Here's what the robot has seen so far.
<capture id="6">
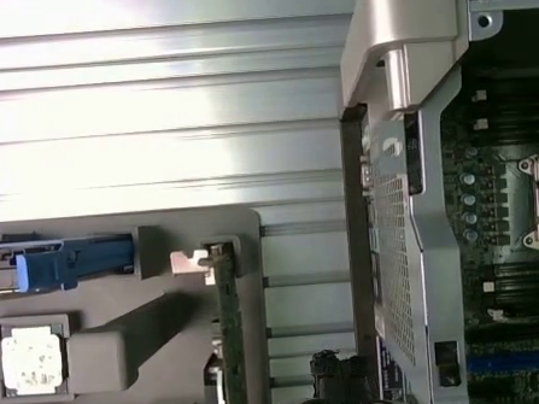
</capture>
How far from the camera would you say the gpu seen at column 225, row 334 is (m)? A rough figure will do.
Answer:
I'd say 0.29m.
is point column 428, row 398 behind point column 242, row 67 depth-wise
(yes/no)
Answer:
no
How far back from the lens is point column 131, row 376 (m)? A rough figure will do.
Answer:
0.23m.
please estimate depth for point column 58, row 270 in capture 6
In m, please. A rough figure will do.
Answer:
The depth is 0.23m.
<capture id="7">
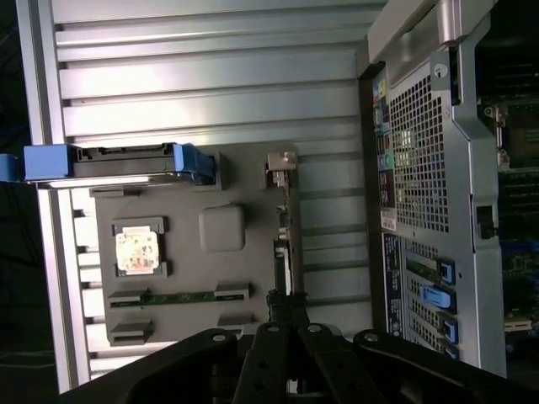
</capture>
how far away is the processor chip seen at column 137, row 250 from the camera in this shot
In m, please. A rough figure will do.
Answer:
It's about 0.34m away.
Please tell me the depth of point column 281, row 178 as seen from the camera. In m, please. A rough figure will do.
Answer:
The depth is 0.28m.
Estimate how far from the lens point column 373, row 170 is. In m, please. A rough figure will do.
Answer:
It's roughly 0.34m from the lens.
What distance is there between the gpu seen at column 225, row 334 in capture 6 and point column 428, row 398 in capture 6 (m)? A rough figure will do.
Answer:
0.13m
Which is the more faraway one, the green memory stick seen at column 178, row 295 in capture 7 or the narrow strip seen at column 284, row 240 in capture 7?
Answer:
The green memory stick, it's more distant.
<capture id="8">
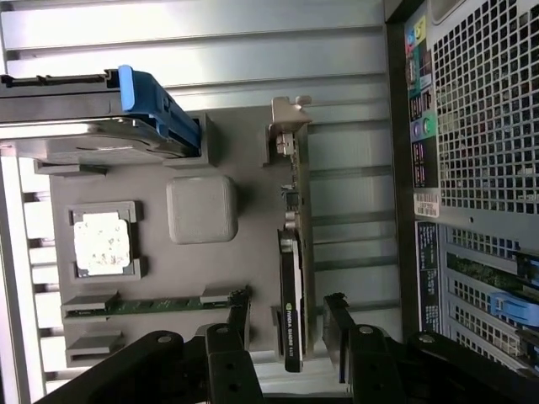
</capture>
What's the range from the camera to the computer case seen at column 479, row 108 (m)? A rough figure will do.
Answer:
The computer case seen at column 479, row 108 sits about 0.18m away.
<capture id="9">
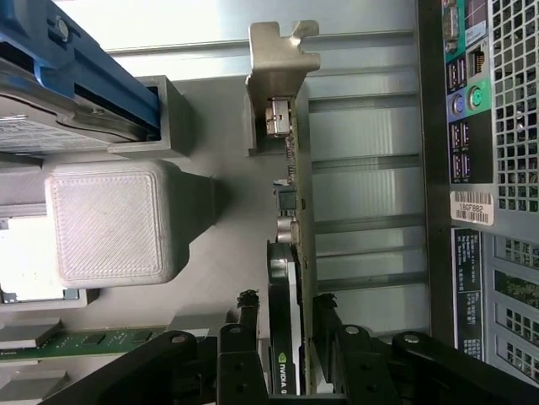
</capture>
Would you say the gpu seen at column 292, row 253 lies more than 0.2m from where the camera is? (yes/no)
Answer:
no
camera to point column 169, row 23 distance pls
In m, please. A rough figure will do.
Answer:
It's roughly 0.21m from the lens.
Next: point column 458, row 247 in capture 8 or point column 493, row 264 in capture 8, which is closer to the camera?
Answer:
That's point column 493, row 264 in capture 8.
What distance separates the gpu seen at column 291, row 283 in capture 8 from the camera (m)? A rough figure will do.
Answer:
0.21m from the camera.
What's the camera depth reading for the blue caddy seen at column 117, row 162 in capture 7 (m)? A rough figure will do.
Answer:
Its depth is about 0.21m.
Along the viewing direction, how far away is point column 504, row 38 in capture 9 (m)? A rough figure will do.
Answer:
Approximately 0.15m.
